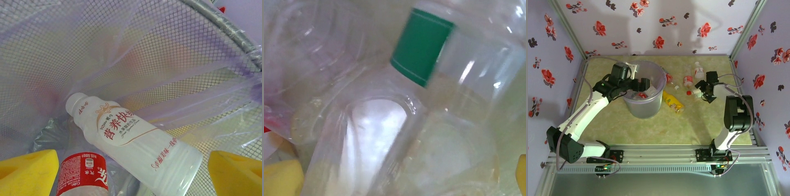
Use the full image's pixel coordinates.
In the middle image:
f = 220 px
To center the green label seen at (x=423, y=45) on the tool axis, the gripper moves 0.3 inches to the right and 1.7 inches up.
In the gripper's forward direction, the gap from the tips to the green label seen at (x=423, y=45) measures 1.5 inches.
